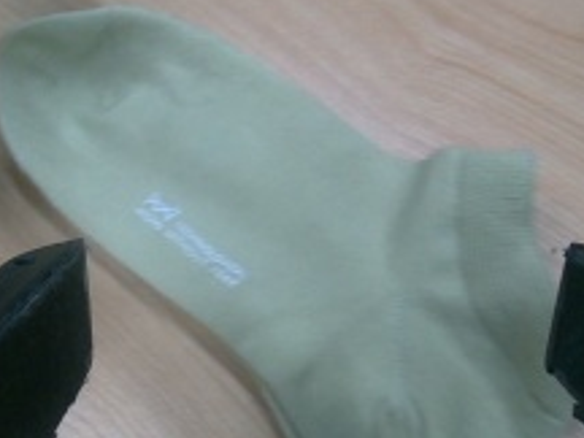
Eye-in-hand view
depth reading for the point at column 347, row 431 (metres): 0.14
farther object (the point at column 206, row 117 | the point at column 168, row 423): point at column 206, row 117
the point at column 79, row 55 depth (from camera) (metres): 0.19
est. distance the point at column 347, row 431 to the point at column 336, row 393 (metres): 0.01
